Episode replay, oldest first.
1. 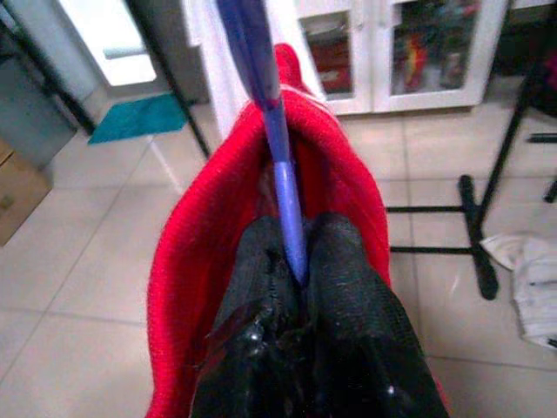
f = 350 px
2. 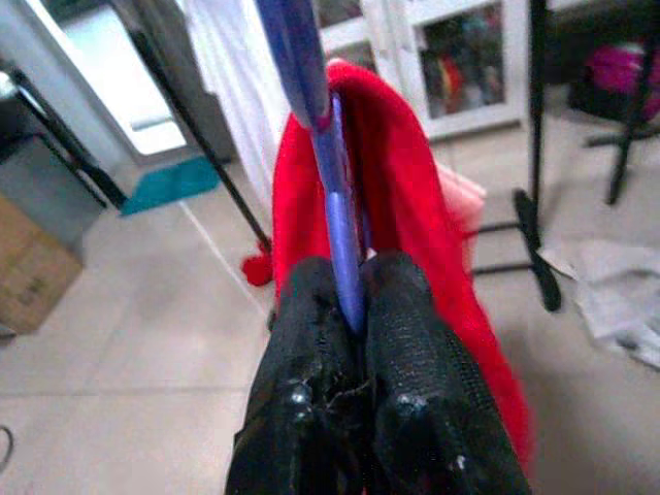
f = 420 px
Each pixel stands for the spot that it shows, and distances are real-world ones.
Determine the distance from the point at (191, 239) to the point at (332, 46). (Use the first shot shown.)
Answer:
44 in
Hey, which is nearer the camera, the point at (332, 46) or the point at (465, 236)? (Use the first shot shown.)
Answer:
the point at (465, 236)
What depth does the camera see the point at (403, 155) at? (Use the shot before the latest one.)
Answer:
43 in
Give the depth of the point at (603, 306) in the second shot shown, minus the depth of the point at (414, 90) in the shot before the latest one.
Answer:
-11 in
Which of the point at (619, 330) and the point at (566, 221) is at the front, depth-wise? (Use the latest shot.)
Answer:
the point at (619, 330)
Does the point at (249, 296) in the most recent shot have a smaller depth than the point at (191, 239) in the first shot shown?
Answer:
no
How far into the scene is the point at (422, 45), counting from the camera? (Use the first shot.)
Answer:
40 in
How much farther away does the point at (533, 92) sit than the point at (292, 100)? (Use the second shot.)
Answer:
28 in
